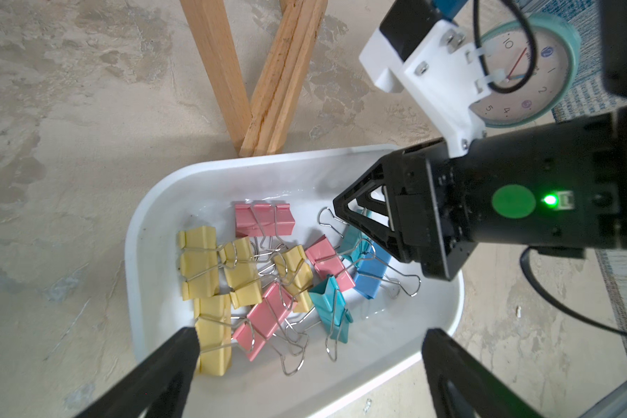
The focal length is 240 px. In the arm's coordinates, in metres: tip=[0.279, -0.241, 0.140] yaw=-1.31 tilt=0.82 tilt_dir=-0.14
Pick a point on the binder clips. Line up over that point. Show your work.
Binder clips: at (264, 318)
Going straight down, the gripper lands at: (262, 307)
Gap right in the image ≈ 0.002 m
Gap up in the image ≈ -0.008 m
Image right, in the arm's axes = (cos(yaw), sin(yaw)) = (cos(-1.31), sin(-1.31)) = (0.258, -0.966)
Image up, in the arm's axes = (-sin(yaw), cos(yaw)) = (0.966, 0.258)
Move = gap right × image right + gap up × image up = 0.002 × (0.258, -0.966) + (-0.008) × (0.966, 0.258) = (-0.007, -0.004) m
Goal = tip + move = (0.279, -0.241) + (-0.007, -0.004) = (0.272, -0.245) m
Length of the move = √((-0.007)² + (-0.004)²) = 0.008 m
Lined up before moving (within 0.02 m)? 0.008 < 0.02, so yes
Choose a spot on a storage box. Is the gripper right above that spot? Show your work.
Storage box: at (407, 329)
Going straight down, the gripper lands at: (262, 307)
Gap right in the image ≈ 0.127 m
Gap up in the image ≈ -0.021 m
Image right, in the arm's axes = (cos(yaw), sin(yaw)) = (cos(-1.31), sin(-1.31)) = (0.258, -0.966)
Image up, in the arm's axes = (-sin(yaw), cos(yaw)) = (0.966, 0.258)
Move = gap right × image right + gap up × image up = 0.127 × (0.258, -0.966) + (-0.021) × (0.966, 0.258) = (0.012, -0.128) m
Goal = tip + move = (0.279, -0.241) + (0.012, -0.128) = (0.291, -0.369) m
Length of the move = √(0.012² + (-0.128)²) = 0.129 m
Lined up (within 0.02 m)? 0.129 ≥ 0.02, so no
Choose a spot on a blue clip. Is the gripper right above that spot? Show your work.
Blue clip: at (370, 278)
Going straight down, the gripper lands at: (262, 307)
Gap right in the image ≈ 0.104 m
Gap up in the image ≈ 0.020 m
Image right, in the arm's axes = (cos(yaw), sin(yaw)) = (cos(-1.31), sin(-1.31)) = (0.258, -0.966)
Image up, in the arm's axes = (-sin(yaw), cos(yaw)) = (0.966, 0.258)
Move = gap right × image right + gap up × image up = 0.104 × (0.258, -0.966) + 0.020 × (0.966, 0.258) = (0.046, -0.095) m
Goal = tip + move = (0.279, -0.241) + (0.046, -0.095) = (0.325, -0.336) m
Length of the move = √(0.046² + (-0.095)²) = 0.106 m
Lined up (within 0.02 m)? 0.106 ≥ 0.02, so no
